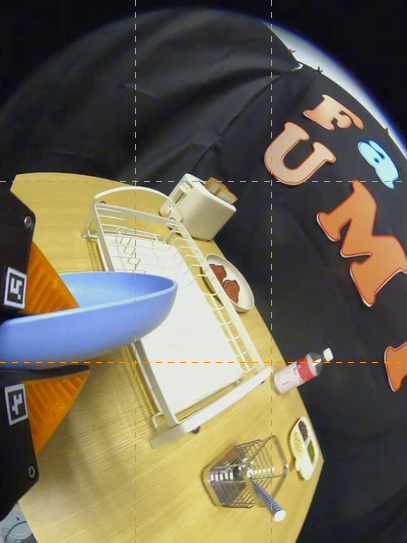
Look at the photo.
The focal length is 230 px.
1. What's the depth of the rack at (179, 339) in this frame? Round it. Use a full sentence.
The camera sees the rack at (179, 339) at a depth of 39 cm.
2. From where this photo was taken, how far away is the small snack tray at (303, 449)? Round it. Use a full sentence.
From where the picture was taken, the small snack tray at (303, 449) is about 42 cm away.
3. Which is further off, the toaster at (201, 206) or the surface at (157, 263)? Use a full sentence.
Given the toaster at (201, 206) and the surface at (157, 263), the farther one from the lens is the toaster at (201, 206).
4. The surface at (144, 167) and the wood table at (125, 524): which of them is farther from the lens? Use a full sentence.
Of the surface at (144, 167) and the wood table at (125, 524), the more distant from the viewpoint is the surface at (144, 167).
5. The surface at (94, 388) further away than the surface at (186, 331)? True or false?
false
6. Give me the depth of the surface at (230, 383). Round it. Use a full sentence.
The camera is separated from the surface at (230, 383) by 41 cm.
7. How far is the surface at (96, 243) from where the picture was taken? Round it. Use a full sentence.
The range from the camera to the surface at (96, 243) is 41 cm.
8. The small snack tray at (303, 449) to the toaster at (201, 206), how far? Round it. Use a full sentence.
A string stretched from the small snack tray at (303, 449) to the toaster at (201, 206) would measure 71 cm.
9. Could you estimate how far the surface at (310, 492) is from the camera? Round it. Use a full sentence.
The range from the camera to the surface at (310, 492) is 35 cm.
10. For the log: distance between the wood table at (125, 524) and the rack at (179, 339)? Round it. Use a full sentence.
The distance separating the wood table at (125, 524) and the rack at (179, 339) is roughly 31 cm.
